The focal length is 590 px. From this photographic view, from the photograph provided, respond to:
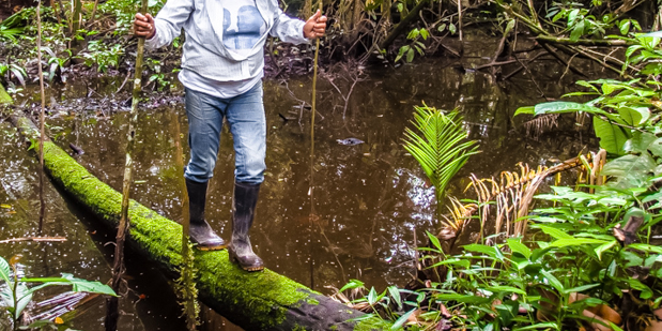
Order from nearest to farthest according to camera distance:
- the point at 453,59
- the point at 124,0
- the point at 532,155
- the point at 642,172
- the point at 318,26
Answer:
the point at 642,172
the point at 318,26
the point at 532,155
the point at 124,0
the point at 453,59

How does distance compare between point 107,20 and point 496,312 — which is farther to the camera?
point 107,20

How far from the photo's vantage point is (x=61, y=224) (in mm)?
3882

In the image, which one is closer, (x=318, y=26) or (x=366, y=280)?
(x=318, y=26)

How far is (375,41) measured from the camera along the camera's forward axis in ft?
28.5

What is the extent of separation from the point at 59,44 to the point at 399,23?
449 cm

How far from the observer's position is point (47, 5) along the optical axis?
9.05m

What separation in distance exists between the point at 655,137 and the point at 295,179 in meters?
3.33

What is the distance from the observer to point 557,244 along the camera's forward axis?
1684 mm

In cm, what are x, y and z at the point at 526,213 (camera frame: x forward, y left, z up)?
(258, -77, -19)

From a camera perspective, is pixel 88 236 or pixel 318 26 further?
pixel 88 236

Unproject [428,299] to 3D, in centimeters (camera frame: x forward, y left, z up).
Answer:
(245, -36, -53)

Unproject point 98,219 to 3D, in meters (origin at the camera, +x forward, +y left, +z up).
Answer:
(3.61, 1.51, -0.35)

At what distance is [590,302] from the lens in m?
1.77

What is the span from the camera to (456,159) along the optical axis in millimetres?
2842

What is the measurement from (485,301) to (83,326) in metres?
1.96

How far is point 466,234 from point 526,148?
2446mm

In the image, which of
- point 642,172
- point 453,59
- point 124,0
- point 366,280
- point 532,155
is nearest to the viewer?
point 642,172

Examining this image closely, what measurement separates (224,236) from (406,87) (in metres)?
4.98

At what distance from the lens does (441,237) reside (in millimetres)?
3113

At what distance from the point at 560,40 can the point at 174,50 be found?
16.1 ft

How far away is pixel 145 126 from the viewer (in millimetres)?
6120

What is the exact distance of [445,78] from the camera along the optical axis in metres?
8.97
